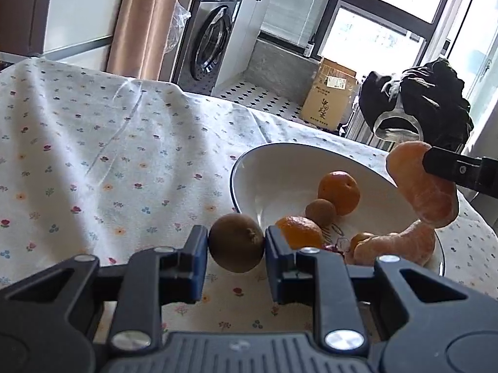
Input: In the robot's view, is the big orange at (338, 187) narrower than 3 cm? Answer yes or no.
Output: no
Input: left or right: which way does the brownish-yellow round fruit at (235, 235) go to reach the big orange at (338, 187)?
Output: right
Input: Would a robot that picked up the big orange at (338, 187) and carried it to the brownish-yellow round fruit at (235, 235) need to move it farther from the camera or closer to the camera?
Output: closer
Input: So if the white bowl at (275, 180) were to go to where the brownish-yellow round fruit at (235, 235) is, what's that move in the camera's left/right, up/down and forward/back?
Output: left 3.6 cm, down 0.3 cm and back 19.8 cm
